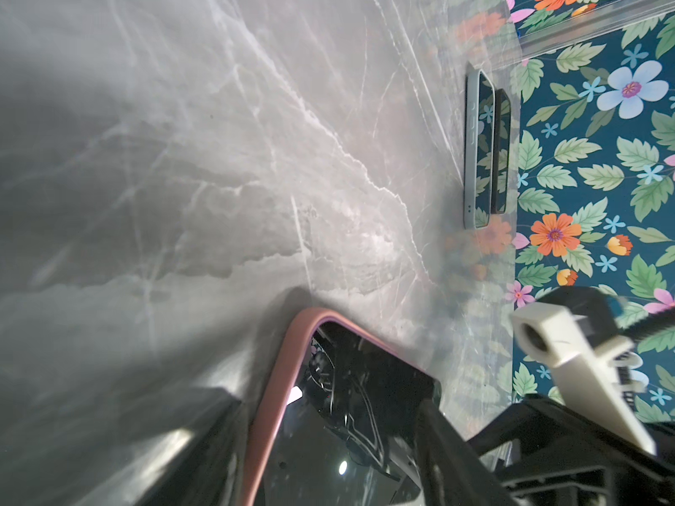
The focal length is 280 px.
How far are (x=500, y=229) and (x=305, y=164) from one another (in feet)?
1.491

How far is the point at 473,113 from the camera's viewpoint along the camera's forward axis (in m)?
0.286

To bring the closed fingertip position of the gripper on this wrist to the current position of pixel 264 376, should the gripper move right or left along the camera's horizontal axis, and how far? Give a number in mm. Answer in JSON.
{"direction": "left", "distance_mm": 26}

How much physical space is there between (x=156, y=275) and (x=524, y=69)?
800 mm

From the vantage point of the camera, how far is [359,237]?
15.0cm

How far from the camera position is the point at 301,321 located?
0.113 metres

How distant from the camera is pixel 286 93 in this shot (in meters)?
0.109

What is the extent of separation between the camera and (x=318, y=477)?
11.9cm

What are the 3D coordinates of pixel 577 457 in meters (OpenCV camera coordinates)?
(0.125, 0.100, 0.147)

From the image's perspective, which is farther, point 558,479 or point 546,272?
point 546,272

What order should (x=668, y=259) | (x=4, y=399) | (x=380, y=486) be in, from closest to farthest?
(x=4, y=399)
(x=380, y=486)
(x=668, y=259)

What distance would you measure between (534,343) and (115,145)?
0.193 meters

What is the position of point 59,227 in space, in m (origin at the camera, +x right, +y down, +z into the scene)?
(-0.061, -0.005, 0.061)

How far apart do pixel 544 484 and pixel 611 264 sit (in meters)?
0.612

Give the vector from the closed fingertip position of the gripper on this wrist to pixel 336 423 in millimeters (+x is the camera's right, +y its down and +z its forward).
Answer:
(1, 18, 30)

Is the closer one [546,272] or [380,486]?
[380,486]

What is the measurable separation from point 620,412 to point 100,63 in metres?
0.246

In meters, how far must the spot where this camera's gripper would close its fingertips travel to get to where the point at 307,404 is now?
0.023

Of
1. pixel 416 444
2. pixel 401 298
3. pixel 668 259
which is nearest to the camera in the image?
pixel 416 444

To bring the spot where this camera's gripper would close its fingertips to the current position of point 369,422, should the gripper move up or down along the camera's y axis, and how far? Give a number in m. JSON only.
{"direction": "down", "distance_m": 0.026}

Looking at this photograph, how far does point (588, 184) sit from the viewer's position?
1.886 ft

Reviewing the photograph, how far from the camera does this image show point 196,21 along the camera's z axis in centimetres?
8.3

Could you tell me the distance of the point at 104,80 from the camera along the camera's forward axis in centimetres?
6.7

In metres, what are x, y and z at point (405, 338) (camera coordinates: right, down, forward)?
(0.048, 0.057, 0.199)

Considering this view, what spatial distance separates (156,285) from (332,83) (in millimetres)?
108

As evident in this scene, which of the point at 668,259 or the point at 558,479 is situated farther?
the point at 668,259

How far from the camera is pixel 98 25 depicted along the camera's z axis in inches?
2.58
